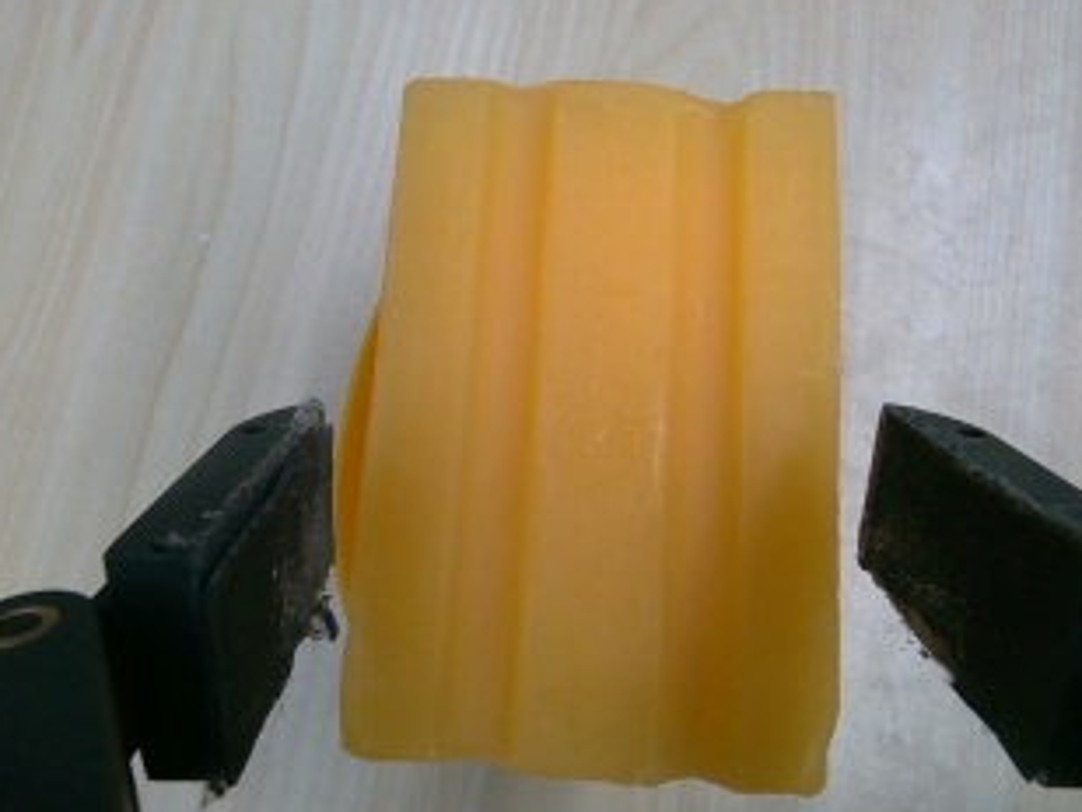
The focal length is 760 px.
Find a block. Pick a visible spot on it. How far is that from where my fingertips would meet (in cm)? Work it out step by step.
Where the fingertips would meet: at (597, 453), depth ≈ 11.4 cm
Block: at (604, 456), depth ≈ 11.3 cm
Ahead = object depth - fingertip depth = 11.3 - 11.4 = -0.1 cm
Right of the fingertips ≈ 0.1 cm
Down from the fingertips ≈ 0.0 cm
Total distance = √(ahead² + right² + down²) = √((-0.1)² + 0.1² + 0.0²) = 0.1 cm
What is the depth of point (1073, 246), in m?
0.202
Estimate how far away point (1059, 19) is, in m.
0.213
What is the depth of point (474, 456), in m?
0.114
